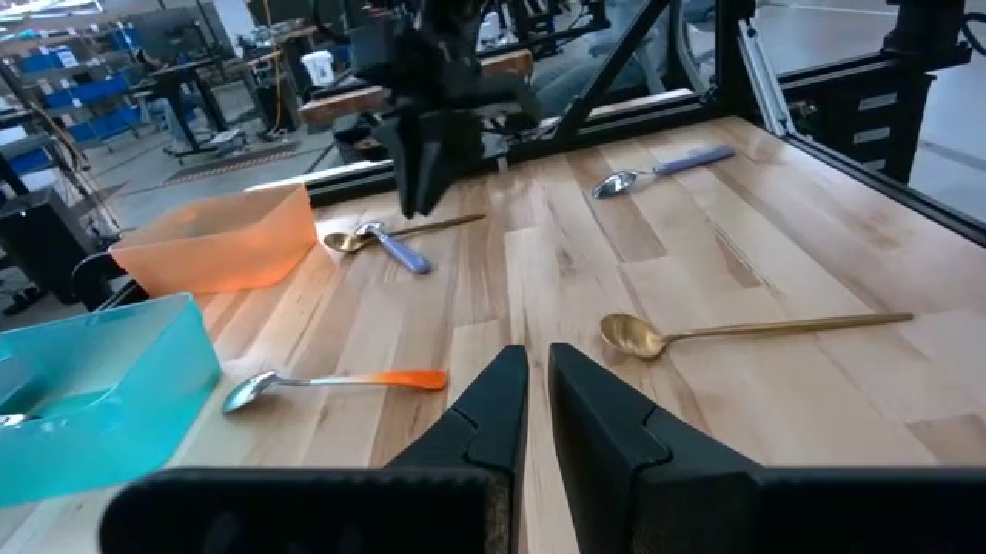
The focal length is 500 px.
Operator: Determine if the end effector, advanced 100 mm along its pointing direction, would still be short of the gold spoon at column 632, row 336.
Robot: yes
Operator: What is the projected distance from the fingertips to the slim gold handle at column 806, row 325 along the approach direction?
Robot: 176 mm
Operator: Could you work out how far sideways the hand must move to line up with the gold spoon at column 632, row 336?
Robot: 74 mm right
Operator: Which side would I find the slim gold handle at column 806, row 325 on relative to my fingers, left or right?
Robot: right
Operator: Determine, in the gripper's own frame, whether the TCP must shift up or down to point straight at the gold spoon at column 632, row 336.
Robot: down
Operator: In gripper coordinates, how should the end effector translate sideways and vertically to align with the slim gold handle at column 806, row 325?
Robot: 176 mm right / 71 mm down
